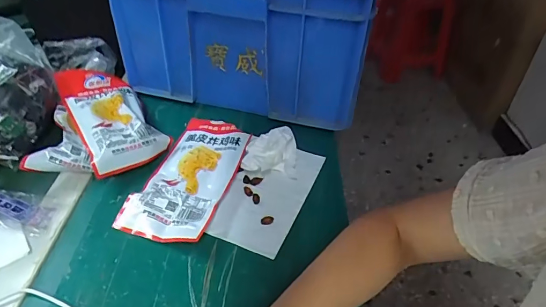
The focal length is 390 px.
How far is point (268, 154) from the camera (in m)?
0.465
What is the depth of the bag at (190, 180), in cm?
46.9
